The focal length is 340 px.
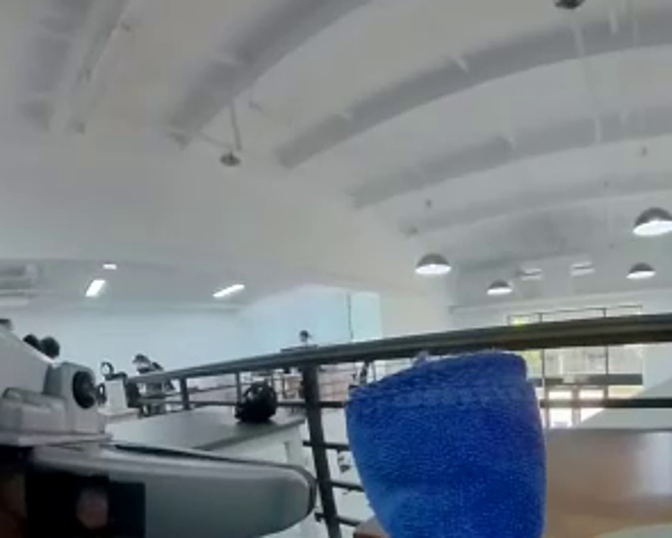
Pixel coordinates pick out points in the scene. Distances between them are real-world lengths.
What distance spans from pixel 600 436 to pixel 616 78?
3994 mm

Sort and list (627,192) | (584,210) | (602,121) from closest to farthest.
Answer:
(602,121), (627,192), (584,210)

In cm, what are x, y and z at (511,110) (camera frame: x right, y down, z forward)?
(183.4, -195.8, 373.9)

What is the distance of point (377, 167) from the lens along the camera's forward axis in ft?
16.751

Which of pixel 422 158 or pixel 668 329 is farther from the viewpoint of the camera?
pixel 422 158

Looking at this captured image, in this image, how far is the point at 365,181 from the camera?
5.417 meters

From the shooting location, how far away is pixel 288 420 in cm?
130.6

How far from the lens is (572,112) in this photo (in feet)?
11.398

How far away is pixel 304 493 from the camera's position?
4.78 inches

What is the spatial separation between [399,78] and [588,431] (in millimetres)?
3917

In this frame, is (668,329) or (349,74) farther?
(349,74)

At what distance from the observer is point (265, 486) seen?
0.116 metres

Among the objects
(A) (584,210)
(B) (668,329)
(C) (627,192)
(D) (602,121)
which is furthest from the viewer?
(A) (584,210)

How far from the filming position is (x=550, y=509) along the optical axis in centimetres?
31.5

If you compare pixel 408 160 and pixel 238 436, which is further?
pixel 408 160

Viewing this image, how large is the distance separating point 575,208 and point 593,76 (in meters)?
2.661

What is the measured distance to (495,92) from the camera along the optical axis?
3.548 metres

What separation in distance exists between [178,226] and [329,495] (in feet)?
15.828

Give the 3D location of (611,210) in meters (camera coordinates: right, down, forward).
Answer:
(4.297, -1.290, 4.646)

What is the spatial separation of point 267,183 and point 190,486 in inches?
218.62

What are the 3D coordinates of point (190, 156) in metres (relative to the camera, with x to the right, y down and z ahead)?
(-1.772, -1.381, 4.509)

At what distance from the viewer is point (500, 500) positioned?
2.57 inches

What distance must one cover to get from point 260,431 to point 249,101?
3640 millimetres
